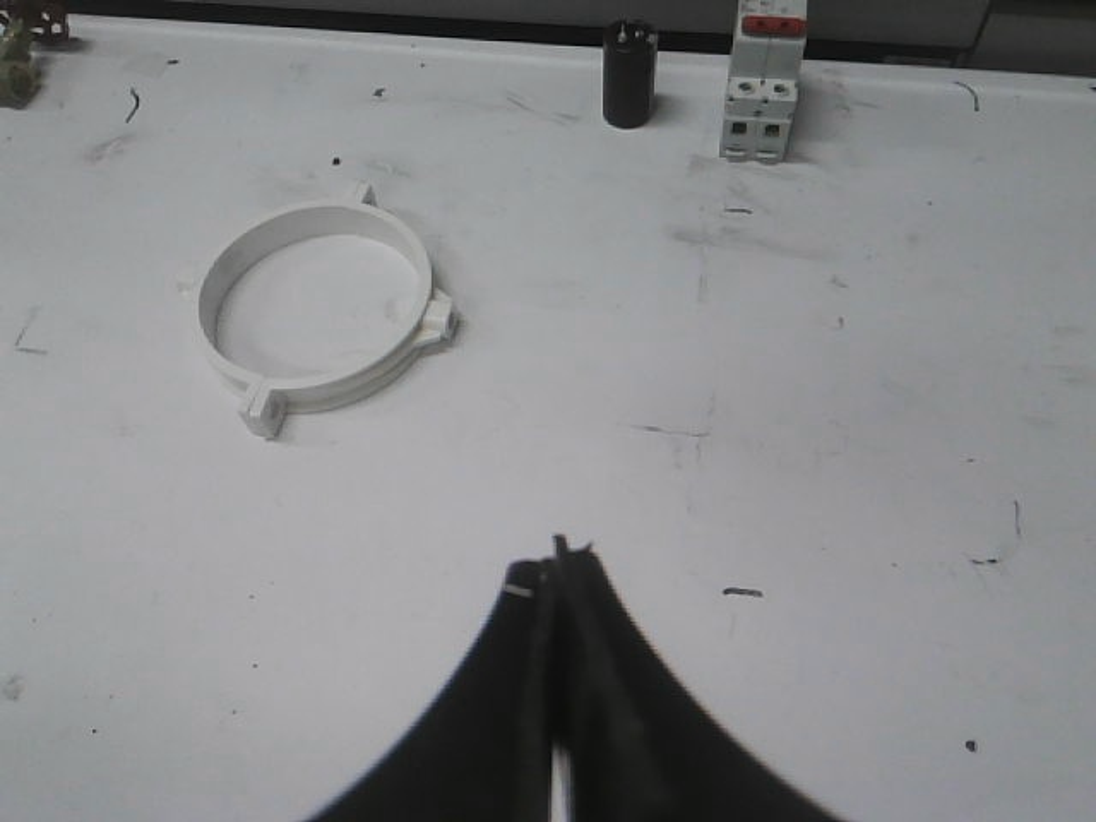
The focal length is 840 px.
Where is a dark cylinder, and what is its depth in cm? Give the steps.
Position in the image: (629, 43)
Edge pixels: (603, 74), (653, 74)
Span in pixels = 653 - 603 = 50 px
True span ≈ 2.7 cm
Depth = focal length * true span / span in pixels = 840 * 2.7 / 50 = 45.4 cm
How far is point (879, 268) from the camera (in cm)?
42.9
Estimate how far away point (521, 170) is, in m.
0.484
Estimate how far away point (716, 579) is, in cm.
34.3
